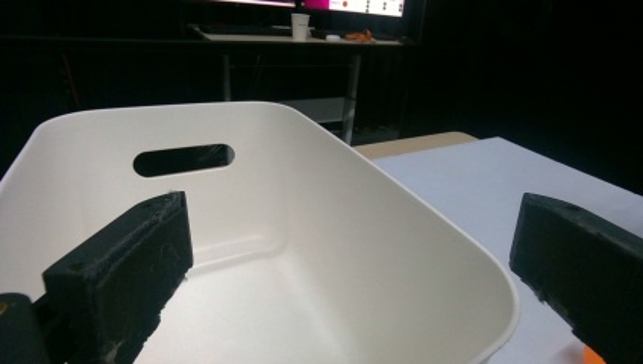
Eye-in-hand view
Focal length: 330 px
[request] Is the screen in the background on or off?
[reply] The screen is on and lit up.
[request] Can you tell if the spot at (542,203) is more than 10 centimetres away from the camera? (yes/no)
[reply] no
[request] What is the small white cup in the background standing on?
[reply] It is standing on a desk or table, in front of a lit screen.
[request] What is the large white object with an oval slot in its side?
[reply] It is a white bin with a handle hole.
